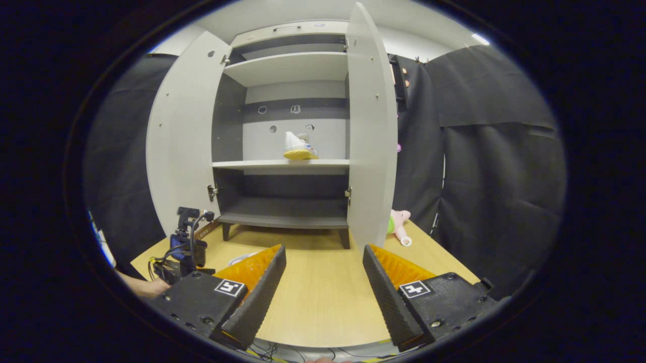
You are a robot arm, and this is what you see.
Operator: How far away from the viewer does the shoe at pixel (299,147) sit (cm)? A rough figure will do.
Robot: approx. 39 centimeters
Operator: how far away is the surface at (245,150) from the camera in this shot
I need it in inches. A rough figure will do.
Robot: approx. 28 inches
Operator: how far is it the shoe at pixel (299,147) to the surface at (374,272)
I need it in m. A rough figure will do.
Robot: approx. 0.36 meters
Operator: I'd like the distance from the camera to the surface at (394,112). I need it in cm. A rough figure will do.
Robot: approx. 19 centimeters
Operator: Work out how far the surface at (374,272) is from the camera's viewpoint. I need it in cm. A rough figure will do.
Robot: approx. 11 centimeters
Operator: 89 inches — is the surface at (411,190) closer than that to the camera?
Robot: yes
